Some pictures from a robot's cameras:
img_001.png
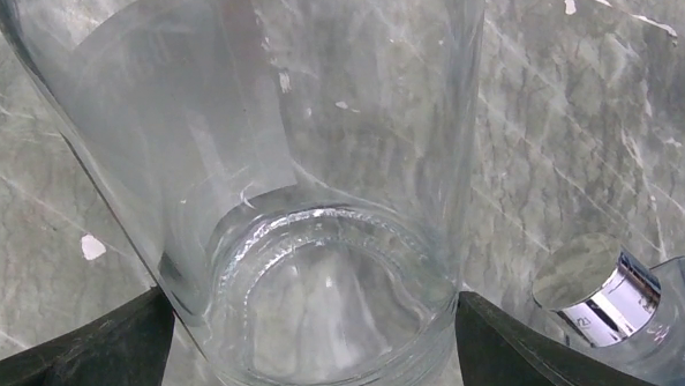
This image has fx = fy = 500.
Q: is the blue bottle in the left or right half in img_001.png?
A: right
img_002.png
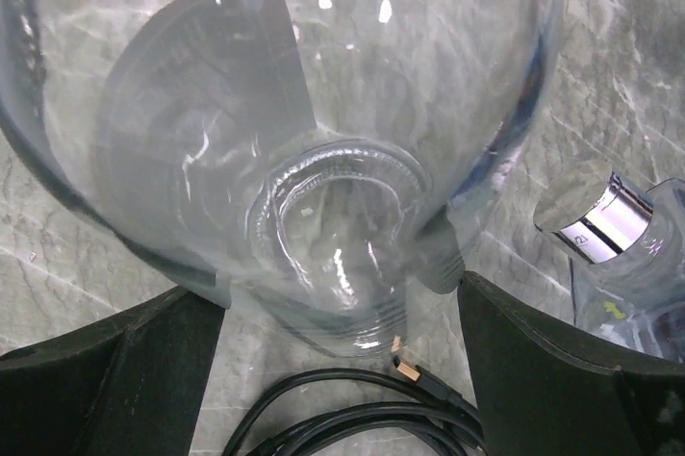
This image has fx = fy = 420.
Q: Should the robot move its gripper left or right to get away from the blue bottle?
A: left
